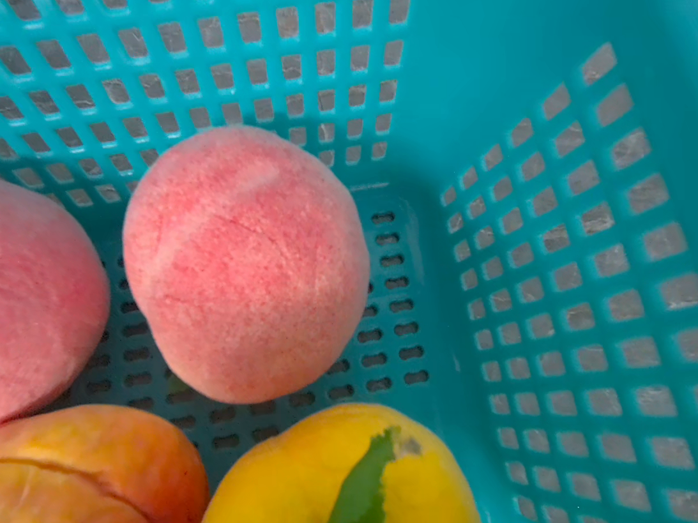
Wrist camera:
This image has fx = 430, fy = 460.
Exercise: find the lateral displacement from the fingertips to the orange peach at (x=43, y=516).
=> Roughly 6.5 cm to the left for the orange peach at (x=43, y=516).
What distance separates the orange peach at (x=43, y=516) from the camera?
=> It's about 9.8 cm away.
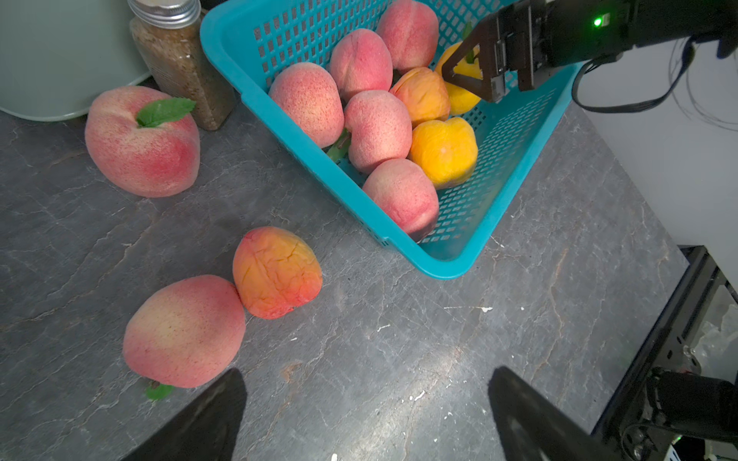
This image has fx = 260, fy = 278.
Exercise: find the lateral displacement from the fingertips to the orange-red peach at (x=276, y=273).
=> Roughly 6.8 cm to the left for the orange-red peach at (x=276, y=273).
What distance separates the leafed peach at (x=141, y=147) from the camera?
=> It's about 18.7 cm away.
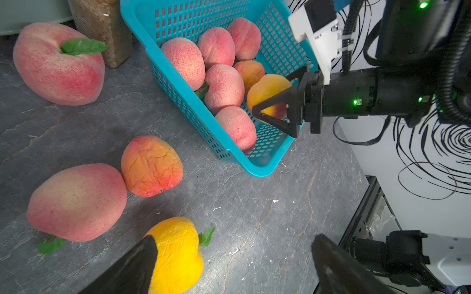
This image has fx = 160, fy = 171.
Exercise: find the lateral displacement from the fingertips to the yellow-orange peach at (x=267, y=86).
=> Roughly 5.3 cm to the right for the yellow-orange peach at (x=267, y=86).
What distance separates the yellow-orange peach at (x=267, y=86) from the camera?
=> It's about 25.5 cm away.
